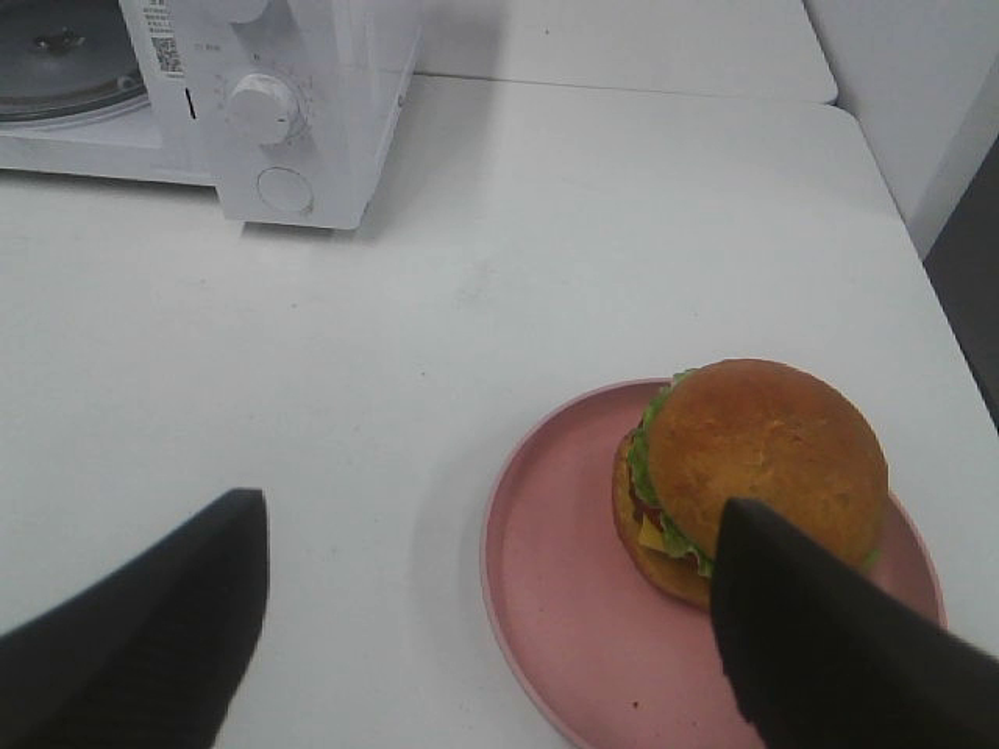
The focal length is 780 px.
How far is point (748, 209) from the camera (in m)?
0.579
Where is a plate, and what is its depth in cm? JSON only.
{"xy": [547, 546], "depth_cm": 38.0}
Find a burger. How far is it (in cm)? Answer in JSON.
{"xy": [757, 478], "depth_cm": 30.6}
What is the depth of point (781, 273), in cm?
53.1
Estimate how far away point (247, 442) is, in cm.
42.6
